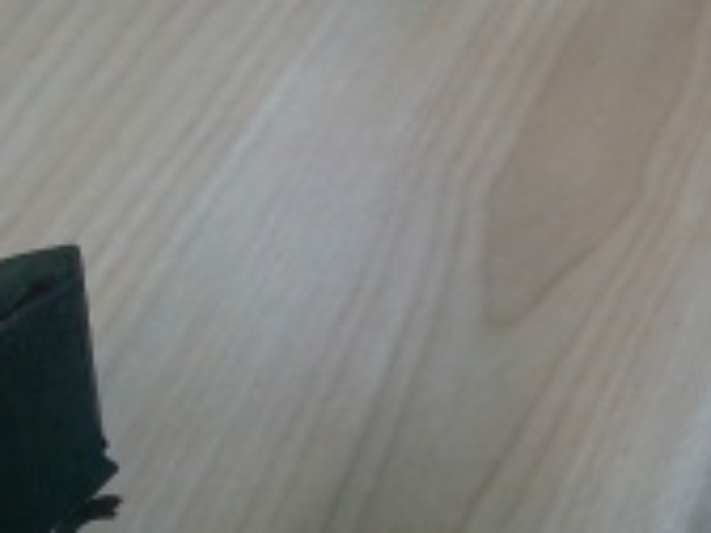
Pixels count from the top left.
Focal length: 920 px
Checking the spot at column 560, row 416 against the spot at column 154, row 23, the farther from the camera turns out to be the spot at column 154, row 23.
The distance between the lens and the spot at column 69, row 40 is 17.8 cm.
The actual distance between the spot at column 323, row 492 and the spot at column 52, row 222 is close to 6.6 cm.
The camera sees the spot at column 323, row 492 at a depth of 12.7 cm.
